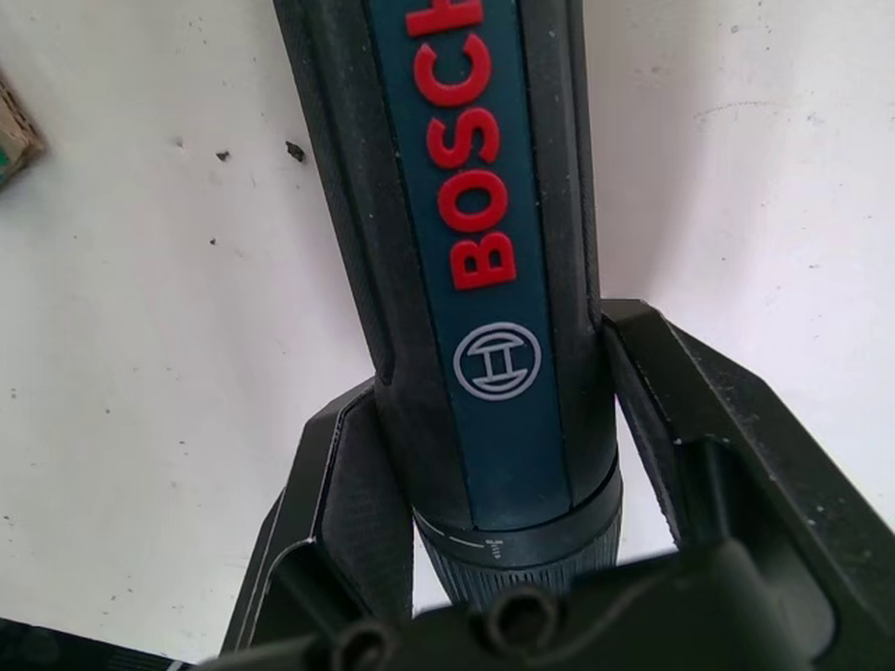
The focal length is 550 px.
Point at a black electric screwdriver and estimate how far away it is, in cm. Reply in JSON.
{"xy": [445, 105], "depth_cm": 6.2}
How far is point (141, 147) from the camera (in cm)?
9.8
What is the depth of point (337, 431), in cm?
8.4
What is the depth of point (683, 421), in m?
0.064
